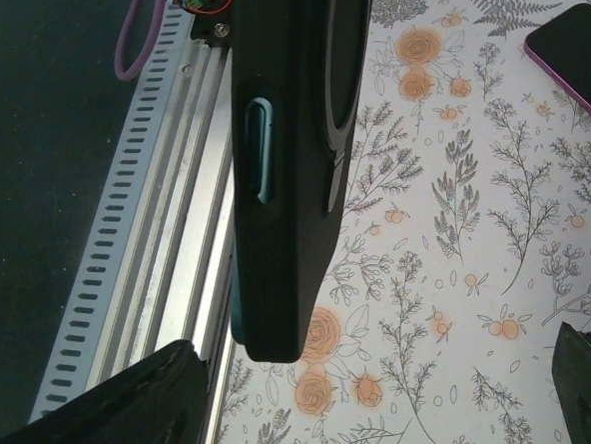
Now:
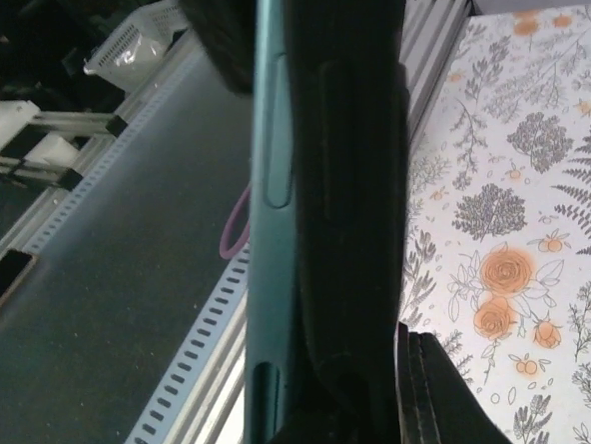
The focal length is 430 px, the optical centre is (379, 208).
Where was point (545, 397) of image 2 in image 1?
[466, 131]
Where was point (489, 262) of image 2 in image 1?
[402, 43]
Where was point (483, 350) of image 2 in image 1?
[411, 110]
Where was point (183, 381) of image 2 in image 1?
[122, 208]
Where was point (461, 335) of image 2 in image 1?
[390, 104]
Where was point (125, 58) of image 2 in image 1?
out of view
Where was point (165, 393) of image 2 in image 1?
[105, 224]
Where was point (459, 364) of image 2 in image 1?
[394, 125]
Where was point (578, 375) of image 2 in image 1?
[488, 110]
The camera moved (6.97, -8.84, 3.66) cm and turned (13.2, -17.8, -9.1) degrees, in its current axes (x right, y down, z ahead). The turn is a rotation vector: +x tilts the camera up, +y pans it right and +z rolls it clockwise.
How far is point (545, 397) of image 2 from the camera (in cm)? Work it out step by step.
In image 1: (466, 131)
Lens distortion: small
Without the rotation = (466, 131) rotated by (-13.2, 17.8, 9.1) degrees = (622, 256)
Disparity in y = 256 - 397 = -141 px
Pixels from centre = 256 - 208 = 48 px
Depth = (focal length * move down - pixels from centre * move ahead) / disparity = (430 * (-8.84) - 48 * 3.66) / (-141) = (-3801.2 - 175.68) / (-141) = -3976.88 / (-141) = 28.2 cm
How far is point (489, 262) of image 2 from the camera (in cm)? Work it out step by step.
In image 1: (402, 43)
Lens distortion: small
Without the rotation = (402, 43) rotated by (-13.2, 17.8, 9.1) degrees = (556, 158)
Disparity in y = 158 - 262 = -104 px
Pixels from centre = 158 - 208 = -50 px
Depth = (focal length * move down - pixels from centre * move ahead) / disparity = (430 * (-8.84) - (-50) * 3.66) / (-104) = (-3801.2 - (-183)) / (-104) = -3618.2 / (-104) = 34.8 cm
